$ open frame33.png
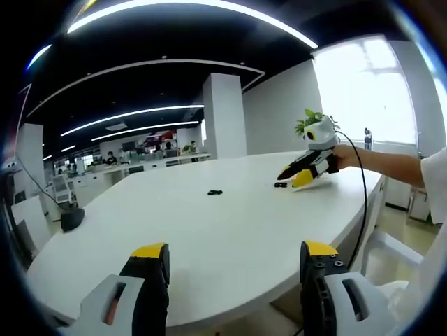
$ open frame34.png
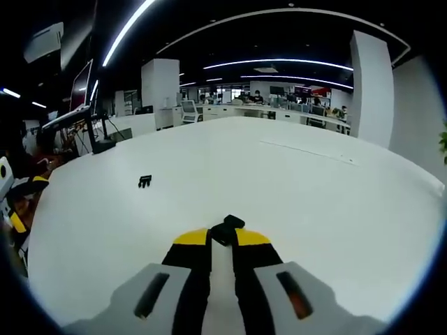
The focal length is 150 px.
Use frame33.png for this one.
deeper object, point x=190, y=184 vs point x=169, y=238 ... point x=190, y=184
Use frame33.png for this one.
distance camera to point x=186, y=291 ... 8.6 cm
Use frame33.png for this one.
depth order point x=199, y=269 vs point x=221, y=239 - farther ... point x=221, y=239
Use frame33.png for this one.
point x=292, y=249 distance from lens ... 12.6 cm
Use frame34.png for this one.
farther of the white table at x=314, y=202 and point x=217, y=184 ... point x=217, y=184
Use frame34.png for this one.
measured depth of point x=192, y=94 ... 526.7 cm
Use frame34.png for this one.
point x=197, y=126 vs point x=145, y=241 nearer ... point x=145, y=241
